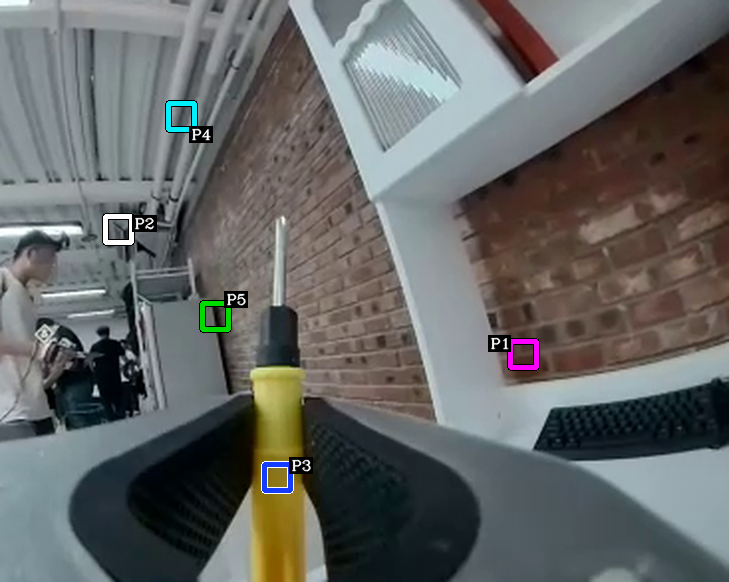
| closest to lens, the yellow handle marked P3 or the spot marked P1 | the yellow handle marked P3 |
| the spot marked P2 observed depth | 105 inches |
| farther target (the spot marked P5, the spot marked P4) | the spot marked P5 |
